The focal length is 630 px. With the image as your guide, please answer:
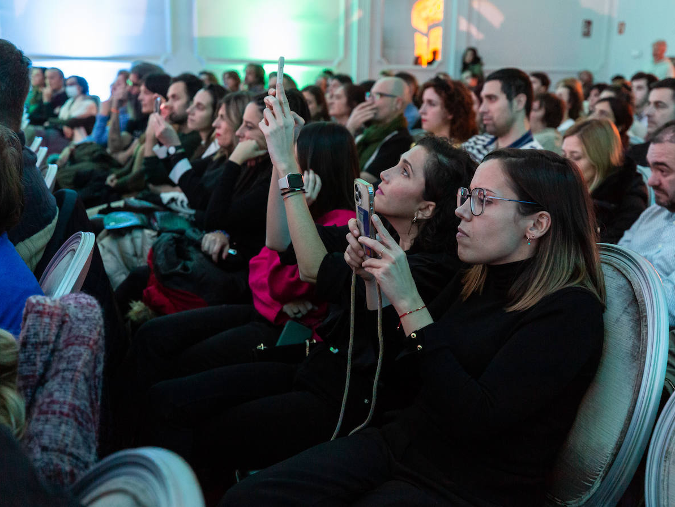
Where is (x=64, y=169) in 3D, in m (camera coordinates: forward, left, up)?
(4.17, 1.81, 0.56)

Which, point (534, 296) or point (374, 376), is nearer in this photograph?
point (534, 296)

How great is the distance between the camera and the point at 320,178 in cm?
209

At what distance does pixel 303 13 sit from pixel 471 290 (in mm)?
9693

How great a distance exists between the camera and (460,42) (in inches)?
434

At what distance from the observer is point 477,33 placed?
36.6ft

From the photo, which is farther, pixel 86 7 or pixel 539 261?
pixel 86 7

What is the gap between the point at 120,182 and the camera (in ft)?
13.1

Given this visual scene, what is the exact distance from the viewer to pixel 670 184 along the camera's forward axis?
6.95 ft

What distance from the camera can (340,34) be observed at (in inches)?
412

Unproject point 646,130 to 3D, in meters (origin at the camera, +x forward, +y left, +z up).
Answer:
(4.94, -2.46, 0.97)

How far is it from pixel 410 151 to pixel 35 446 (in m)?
1.28

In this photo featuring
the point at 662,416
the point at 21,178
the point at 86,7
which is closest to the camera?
the point at 662,416

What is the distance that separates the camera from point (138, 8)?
9.36m

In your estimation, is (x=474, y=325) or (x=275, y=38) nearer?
(x=474, y=325)

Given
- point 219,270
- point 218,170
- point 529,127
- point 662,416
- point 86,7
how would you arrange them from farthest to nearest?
1. point 86,7
2. point 529,127
3. point 218,170
4. point 219,270
5. point 662,416

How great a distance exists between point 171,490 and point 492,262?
0.89 meters

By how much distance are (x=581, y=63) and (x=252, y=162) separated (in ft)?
36.5

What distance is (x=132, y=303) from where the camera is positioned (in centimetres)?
265

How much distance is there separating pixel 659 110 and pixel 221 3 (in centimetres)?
746

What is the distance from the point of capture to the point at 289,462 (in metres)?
1.26

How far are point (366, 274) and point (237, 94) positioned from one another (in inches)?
75.3

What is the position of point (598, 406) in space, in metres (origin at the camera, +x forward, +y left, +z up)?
(1.23, -0.51, -0.30)
